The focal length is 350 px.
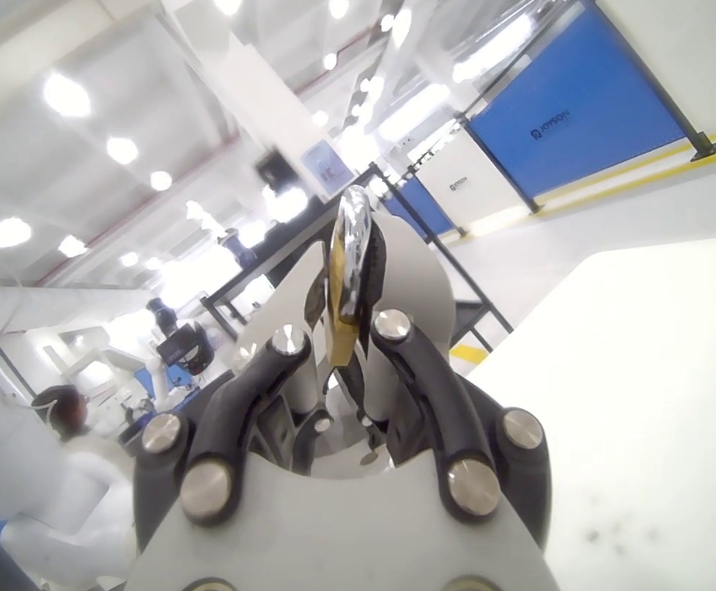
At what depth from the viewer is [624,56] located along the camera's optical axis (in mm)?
1732

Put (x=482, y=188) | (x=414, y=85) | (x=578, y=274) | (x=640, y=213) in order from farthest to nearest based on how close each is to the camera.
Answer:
(x=414, y=85)
(x=482, y=188)
(x=640, y=213)
(x=578, y=274)

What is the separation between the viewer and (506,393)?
543mm

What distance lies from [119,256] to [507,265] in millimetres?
6459

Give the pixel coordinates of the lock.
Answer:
(338, 311)

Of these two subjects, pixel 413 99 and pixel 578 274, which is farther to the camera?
pixel 413 99

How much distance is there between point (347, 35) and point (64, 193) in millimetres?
4799

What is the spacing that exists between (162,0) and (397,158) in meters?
4.839

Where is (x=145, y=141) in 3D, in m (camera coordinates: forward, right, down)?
(4.549, -2.981, -2.137)

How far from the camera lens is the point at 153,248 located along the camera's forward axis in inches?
258.86

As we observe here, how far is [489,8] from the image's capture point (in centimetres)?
600.9

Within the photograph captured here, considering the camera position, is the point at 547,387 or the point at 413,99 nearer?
the point at 547,387

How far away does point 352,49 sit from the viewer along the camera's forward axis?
5599 mm

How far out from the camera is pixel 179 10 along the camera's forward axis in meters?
2.697

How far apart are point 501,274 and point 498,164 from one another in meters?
1.013

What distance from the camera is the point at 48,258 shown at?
5208 millimetres

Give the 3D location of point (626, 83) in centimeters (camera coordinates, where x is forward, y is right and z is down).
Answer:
(183.1, 155.7, -120.9)

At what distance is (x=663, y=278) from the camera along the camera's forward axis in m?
0.472
